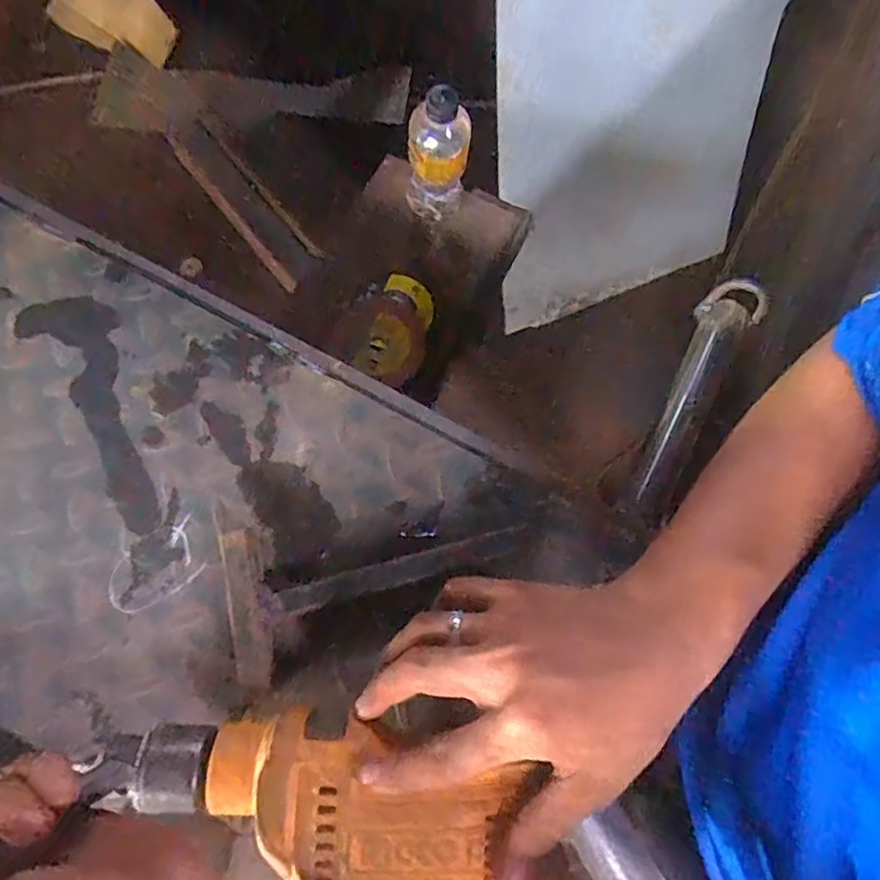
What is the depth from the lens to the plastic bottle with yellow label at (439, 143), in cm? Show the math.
Edges: (442, 84), (434, 219)
Real span across the line of sight: about 13.3 cm
Span in pixels = sqrt((442 - 434)^2 + (219 - 84)^2) = 135 px
Focal length: about 630 px
Depth = focal length * real span / span in pixels = 630 * 13.3 / 135 = 62.1 cm
